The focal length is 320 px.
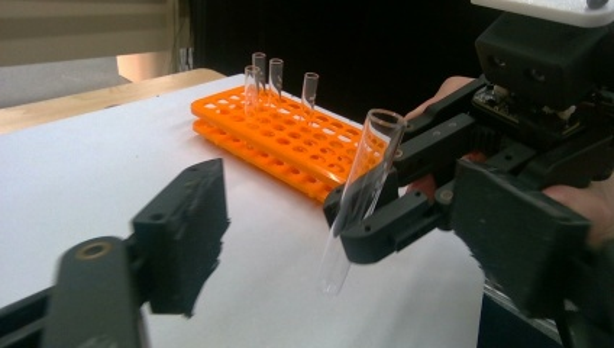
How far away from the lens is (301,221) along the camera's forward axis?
1.055 feet

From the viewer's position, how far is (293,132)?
1.218ft

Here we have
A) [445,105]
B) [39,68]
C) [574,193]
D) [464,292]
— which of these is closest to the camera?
[574,193]

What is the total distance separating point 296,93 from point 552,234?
1302 mm

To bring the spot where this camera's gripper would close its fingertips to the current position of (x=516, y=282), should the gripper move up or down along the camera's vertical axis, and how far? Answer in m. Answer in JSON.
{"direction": "down", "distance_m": 0.022}

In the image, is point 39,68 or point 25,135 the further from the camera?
point 39,68

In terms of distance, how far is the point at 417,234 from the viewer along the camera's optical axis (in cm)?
13.3

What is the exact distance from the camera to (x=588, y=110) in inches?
5.11

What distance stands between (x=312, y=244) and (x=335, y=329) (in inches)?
3.28

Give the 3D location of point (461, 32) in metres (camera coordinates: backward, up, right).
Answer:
(-0.879, 0.398, 0.434)

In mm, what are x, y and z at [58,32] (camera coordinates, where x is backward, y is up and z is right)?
(-1295, 587, -1031)

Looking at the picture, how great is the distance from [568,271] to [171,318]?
0.750 feet

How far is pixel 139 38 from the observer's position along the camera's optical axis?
1568mm

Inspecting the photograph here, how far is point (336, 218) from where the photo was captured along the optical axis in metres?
0.139

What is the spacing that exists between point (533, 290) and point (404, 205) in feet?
0.219

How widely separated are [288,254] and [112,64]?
96.67 inches

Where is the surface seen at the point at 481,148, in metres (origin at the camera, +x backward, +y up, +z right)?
(-0.161, 0.013, 0.090)

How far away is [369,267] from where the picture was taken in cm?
28.9

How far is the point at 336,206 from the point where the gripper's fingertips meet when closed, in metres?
0.039

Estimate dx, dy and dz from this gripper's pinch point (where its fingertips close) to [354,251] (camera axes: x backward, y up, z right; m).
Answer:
(-0.020, -0.030, 0.010)

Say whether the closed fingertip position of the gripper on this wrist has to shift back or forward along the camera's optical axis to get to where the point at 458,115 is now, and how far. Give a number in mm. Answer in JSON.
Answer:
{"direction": "forward", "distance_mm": 51}

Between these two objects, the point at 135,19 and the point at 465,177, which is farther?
the point at 135,19

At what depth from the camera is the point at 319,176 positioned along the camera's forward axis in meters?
0.320

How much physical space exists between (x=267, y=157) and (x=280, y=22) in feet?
3.450

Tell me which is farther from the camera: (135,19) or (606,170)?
(135,19)

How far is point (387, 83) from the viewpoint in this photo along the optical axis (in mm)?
1057

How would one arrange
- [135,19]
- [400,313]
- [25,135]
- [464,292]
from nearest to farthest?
[400,313]
[464,292]
[25,135]
[135,19]
